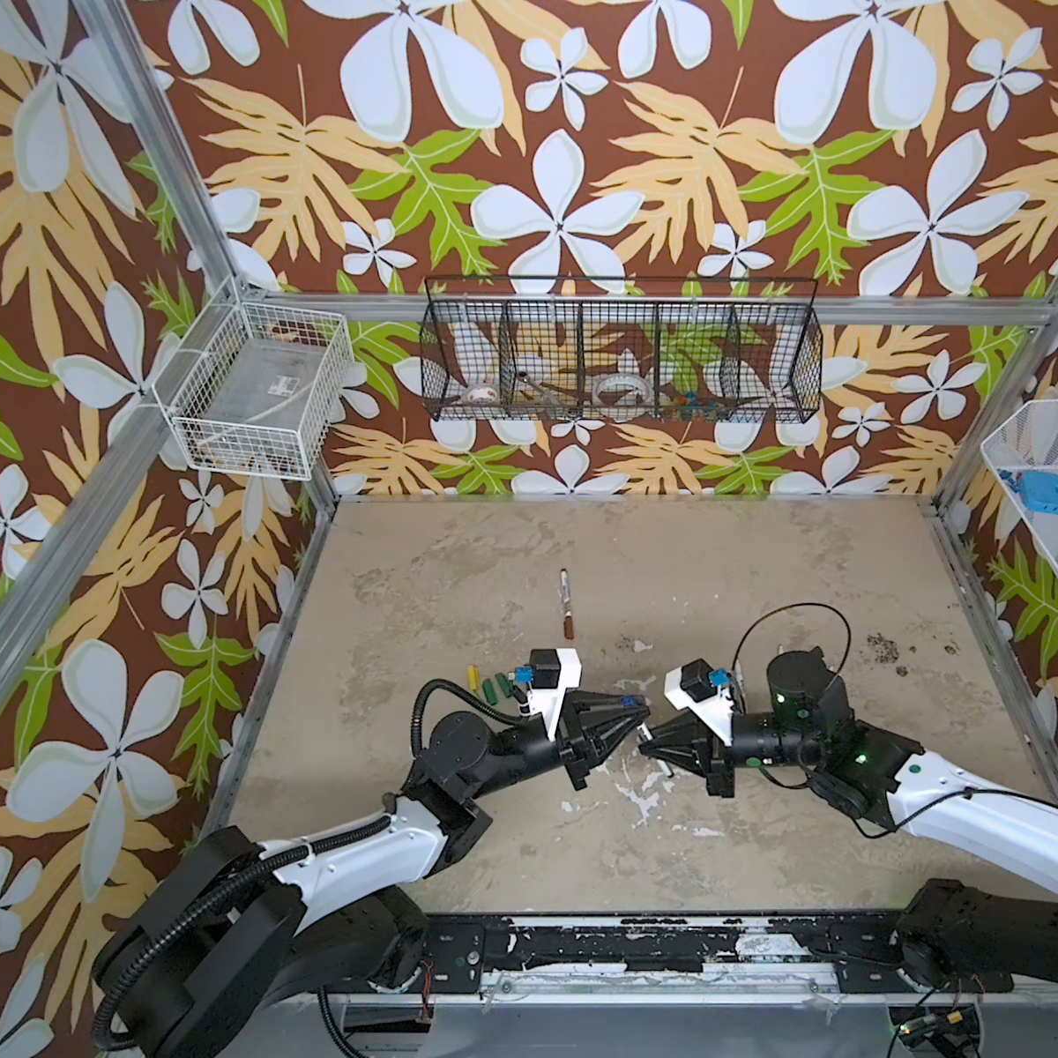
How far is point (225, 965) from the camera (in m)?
0.418
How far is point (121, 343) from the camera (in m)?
0.727
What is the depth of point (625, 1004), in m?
0.734
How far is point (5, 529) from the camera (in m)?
0.582
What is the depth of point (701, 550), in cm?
116.1
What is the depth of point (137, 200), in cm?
75.4
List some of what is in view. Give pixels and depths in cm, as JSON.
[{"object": "white wire basket", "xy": [257, 391], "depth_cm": 86.9}, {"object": "black base rail", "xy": [774, 954], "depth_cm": 76.5}, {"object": "blue object in basket", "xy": [1043, 491], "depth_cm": 87.3}, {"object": "black wire basket", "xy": [583, 347], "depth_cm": 98.3}]
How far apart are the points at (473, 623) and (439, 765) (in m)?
0.473
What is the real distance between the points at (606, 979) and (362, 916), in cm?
30.5
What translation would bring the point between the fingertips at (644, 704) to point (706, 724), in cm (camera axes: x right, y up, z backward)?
6.0, -0.9, 4.7
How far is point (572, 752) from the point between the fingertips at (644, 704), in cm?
10.4
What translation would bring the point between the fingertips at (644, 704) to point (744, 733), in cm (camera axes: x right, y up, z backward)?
10.2, -2.3, 3.0
